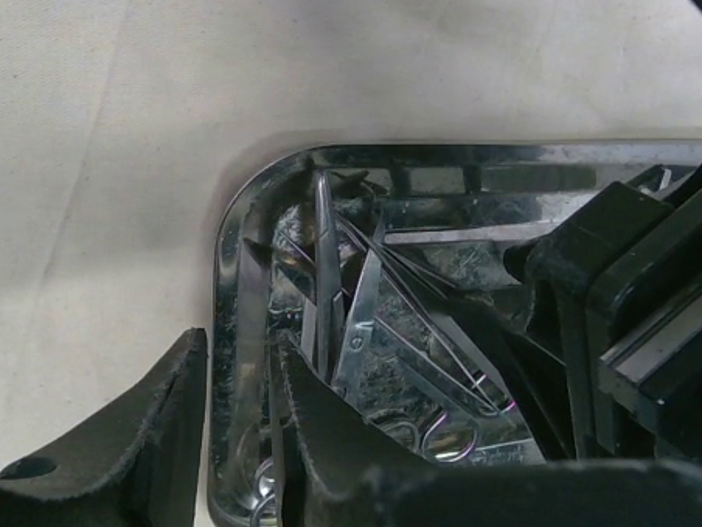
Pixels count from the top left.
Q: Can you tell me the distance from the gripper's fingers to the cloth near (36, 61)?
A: 89 mm
